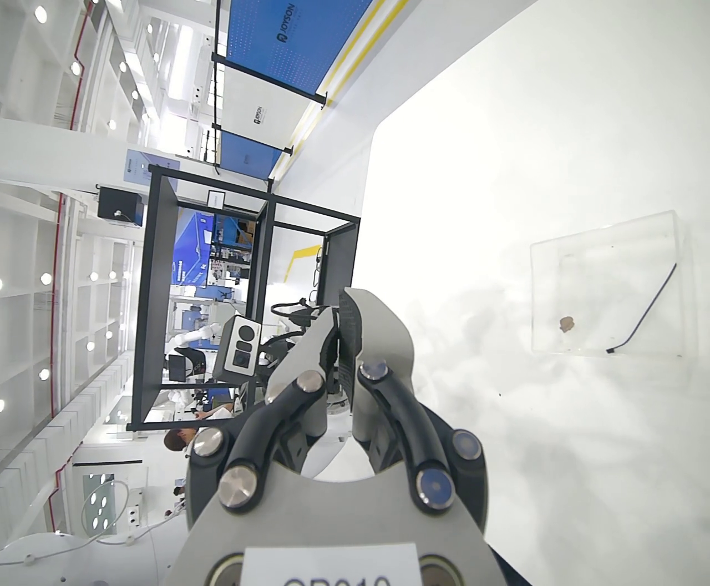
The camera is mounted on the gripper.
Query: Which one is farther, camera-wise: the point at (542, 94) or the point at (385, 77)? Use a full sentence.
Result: Of the two, the point at (542, 94) and the point at (385, 77), the farther is the point at (385, 77).
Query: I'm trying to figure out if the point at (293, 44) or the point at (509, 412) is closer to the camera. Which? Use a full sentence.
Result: Checking the point at (293, 44) against the point at (509, 412), the one with less depth is the point at (509, 412).
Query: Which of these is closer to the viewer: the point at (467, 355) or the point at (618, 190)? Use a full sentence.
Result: Of the point at (467, 355) and the point at (618, 190), the shallower in depth is the point at (618, 190).
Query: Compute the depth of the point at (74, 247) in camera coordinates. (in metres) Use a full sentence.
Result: The range from the camera to the point at (74, 247) is 3.769 m.
